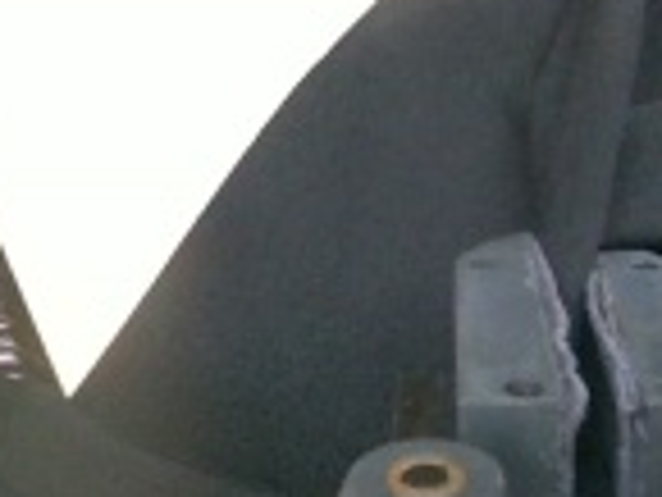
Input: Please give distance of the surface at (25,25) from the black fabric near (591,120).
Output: 0.107 m
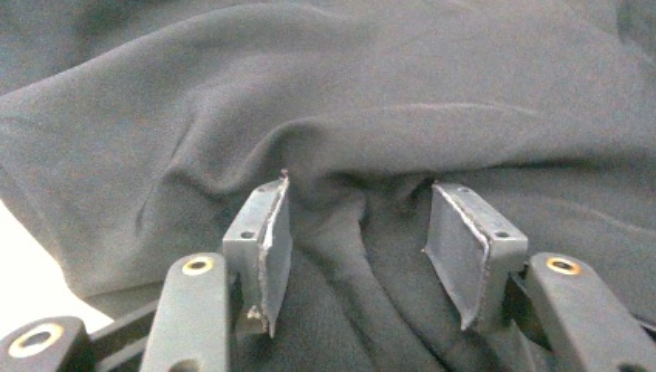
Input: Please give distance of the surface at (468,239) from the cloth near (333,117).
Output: 0.066 m
